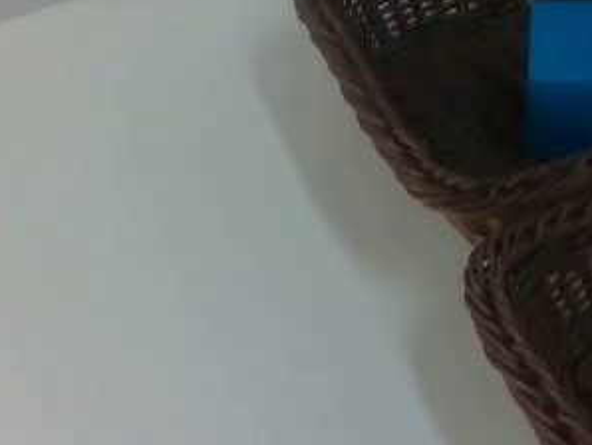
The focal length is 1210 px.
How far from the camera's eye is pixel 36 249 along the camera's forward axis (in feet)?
1.92

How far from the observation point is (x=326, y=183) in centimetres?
59.1

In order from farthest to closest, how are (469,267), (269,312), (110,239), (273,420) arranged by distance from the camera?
(110,239) → (269,312) → (273,420) → (469,267)

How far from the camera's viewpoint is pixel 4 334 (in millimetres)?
554

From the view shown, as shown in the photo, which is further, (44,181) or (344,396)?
(44,181)

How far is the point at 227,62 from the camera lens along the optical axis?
2.154 ft

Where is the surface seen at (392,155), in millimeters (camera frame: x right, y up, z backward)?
(40, 27, -500)

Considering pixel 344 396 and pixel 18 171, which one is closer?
pixel 344 396

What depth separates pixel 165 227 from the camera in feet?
1.92

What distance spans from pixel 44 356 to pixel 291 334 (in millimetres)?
110

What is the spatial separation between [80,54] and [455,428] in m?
0.31

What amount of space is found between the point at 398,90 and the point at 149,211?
0.14 meters

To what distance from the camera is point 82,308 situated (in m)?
0.56

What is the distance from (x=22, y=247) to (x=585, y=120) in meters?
0.27

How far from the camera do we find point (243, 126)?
62.3 cm

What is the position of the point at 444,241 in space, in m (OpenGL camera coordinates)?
(0.068, -0.009, -0.558)

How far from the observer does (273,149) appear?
0.61 m

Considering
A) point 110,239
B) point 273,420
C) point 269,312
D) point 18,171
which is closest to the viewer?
point 273,420

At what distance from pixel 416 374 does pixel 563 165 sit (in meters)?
0.11

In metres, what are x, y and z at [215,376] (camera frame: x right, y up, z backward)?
(-0.035, -0.066, -0.525)

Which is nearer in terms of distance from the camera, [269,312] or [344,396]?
[344,396]

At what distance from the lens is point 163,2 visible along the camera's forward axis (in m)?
0.70

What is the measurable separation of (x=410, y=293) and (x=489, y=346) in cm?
9.8
